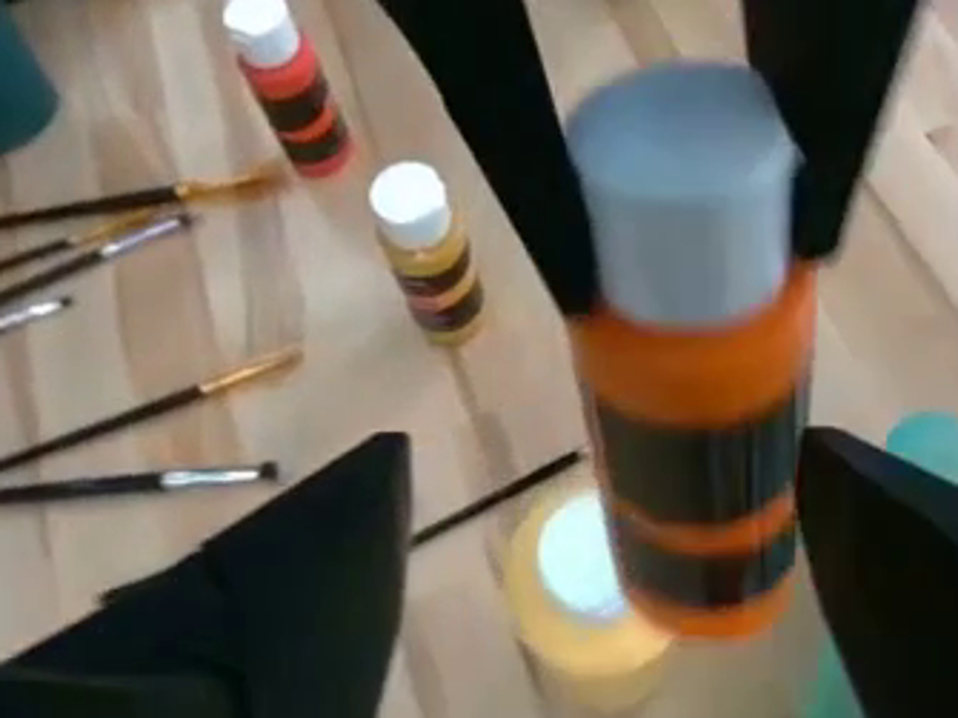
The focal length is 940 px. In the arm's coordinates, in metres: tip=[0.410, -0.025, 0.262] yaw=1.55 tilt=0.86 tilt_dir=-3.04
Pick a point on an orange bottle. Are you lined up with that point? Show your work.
Orange bottle: pixel (693, 344)
Where the gripper would land if lowered straight down: (645, 578)
Error right in the picture ≈ 0.009 m
Error up in the picture ≈ 0.016 m
Picture right, in the arm's axes = (cos(yaw), sin(yaw)) = (cos(1.55), sin(1.55)) = (0.021, 1.000)
Picture up, in the arm's axes = (-sin(yaw), cos(yaw)) = (-1.000, 0.021)
Move = error right × picture right + error up × picture up = 0.009 × (0.021, 1.000) + 0.016 × (-1.000, 0.021) = (-0.016, 0.009) m
New position = tip + move = (0.410, -0.025) + (-0.016, 0.009) = (0.394, -0.016) m
Distance to move = √((-0.016)² + 0.009²) = 0.018 m
Lined up (within 0.02 m)? 0.018 < 0.02, so yes
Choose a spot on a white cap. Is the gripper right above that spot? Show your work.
White cap: pixel (679, 141)
Where the gripper would land if lowered straight down: (645, 578)
Error right in the picture ≈ 0.008 m
Error up in the picture ≈ 0.032 m
Picture right, in the arm's axes = (cos(yaw), sin(yaw)) = (cos(1.55), sin(1.55)) = (0.021, 1.000)
Picture up, in the arm's axes = (-sin(yaw), cos(yaw)) = (-1.000, 0.021)
Move = error right × picture right + error up × picture up = 0.008 × (0.021, 1.000) + 0.032 × (-1.000, 0.021) = (-0.032, 0.009) m
New position = tip + move = (0.410, -0.025) + (-0.032, 0.009) = (0.378, -0.016) m
Distance to move = √((-0.032)² + 0.009²) = 0.033 m
Lined up (within 0.02 m)? 0.033 ≥ 0.02, so no
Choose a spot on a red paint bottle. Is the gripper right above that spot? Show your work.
Red paint bottle: pixel (278, 58)
Where the gripper would land if lowered straight down: (645, 578)
Error right in the picture ≈ -0.148 m
Error up in the picture ≈ 0.254 m
Picture right, in the arm's axes = (cos(yaw), sin(yaw)) = (cos(1.55), sin(1.55)) = (0.021, 1.000)
Picture up, in the arm's axes = (-sin(yaw), cos(yaw)) = (-1.000, 0.021)
Move = error right × picture right + error up × picture up = -0.148 × (0.021, 1.000) + 0.254 × (-1.000, 0.021) = (-0.257, -0.143) m
New position = tip + move = (0.410, -0.025) + (-0.257, -0.143) = (0.153, -0.168) m
Distance to move = √((-0.257)² + (-0.143)²) = 0.294 m
Lined up (within 0.02 m)? 0.294 ≥ 0.02, so no
